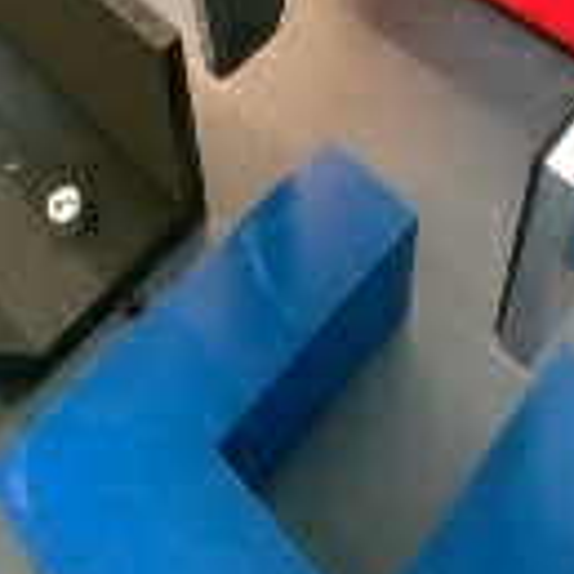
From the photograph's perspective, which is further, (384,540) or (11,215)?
(11,215)

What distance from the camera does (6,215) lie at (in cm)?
20.3

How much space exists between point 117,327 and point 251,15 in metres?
0.072

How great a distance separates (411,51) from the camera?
240mm

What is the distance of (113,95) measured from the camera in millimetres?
201

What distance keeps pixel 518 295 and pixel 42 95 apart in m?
0.163

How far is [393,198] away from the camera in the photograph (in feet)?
0.551

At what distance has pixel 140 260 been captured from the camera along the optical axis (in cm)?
19.5

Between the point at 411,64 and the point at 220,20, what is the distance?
0.280 ft

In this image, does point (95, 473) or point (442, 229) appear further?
point (442, 229)

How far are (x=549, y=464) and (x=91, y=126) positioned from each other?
0.507 feet

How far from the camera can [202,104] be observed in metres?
0.232

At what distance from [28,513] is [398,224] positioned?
0.092m

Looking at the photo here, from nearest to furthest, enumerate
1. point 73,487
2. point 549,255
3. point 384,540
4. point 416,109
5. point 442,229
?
point 549,255 → point 73,487 → point 384,540 → point 442,229 → point 416,109

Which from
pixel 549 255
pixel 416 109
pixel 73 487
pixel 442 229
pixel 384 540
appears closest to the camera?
pixel 549 255

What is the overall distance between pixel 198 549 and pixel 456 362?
0.270 ft

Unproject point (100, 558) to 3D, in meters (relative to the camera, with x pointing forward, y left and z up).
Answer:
(0.130, 0.034, -0.038)

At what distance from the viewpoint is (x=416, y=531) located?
16.0cm

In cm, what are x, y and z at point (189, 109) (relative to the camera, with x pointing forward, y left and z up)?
(18.4, 2.5, 3.5)

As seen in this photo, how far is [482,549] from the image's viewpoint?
0.126 m

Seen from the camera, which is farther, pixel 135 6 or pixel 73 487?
pixel 135 6

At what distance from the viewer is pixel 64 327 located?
184 mm

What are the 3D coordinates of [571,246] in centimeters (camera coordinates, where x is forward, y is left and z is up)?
(11.3, -4.7, 0.5)
